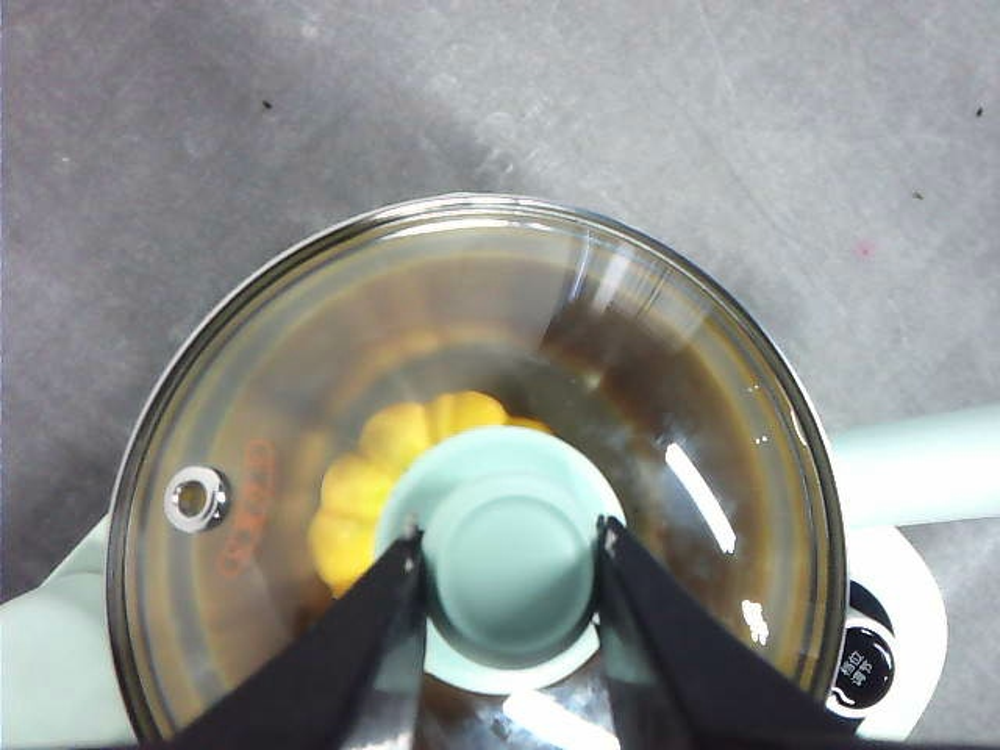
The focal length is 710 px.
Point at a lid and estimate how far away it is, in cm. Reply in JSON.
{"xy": [428, 321], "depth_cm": 16.3}
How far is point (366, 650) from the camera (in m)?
0.085
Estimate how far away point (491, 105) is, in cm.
31.6
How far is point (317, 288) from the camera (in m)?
0.158
